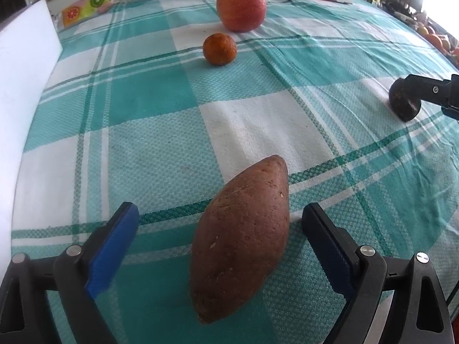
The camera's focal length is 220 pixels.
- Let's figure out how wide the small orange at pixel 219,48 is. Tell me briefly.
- Approximately 32 mm.
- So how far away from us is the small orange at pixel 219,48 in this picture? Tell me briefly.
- 185 mm from the camera.
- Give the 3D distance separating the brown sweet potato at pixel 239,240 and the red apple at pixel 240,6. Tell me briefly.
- Approximately 241 mm.
